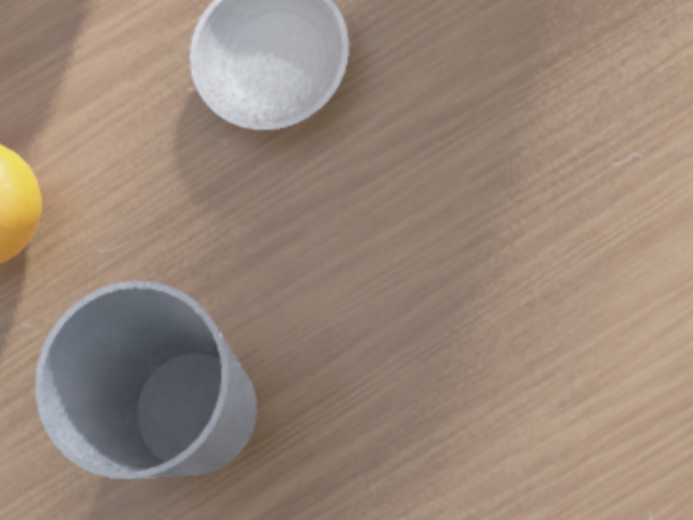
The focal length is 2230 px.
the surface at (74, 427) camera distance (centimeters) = 102.9
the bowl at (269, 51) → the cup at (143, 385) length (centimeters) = 17.9
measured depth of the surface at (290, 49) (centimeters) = 112.7
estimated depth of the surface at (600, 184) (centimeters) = 108.5
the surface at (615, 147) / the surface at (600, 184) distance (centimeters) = 2.0
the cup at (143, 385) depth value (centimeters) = 110.6
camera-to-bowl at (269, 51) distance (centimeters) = 112.9
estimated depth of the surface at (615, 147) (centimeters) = 108.7
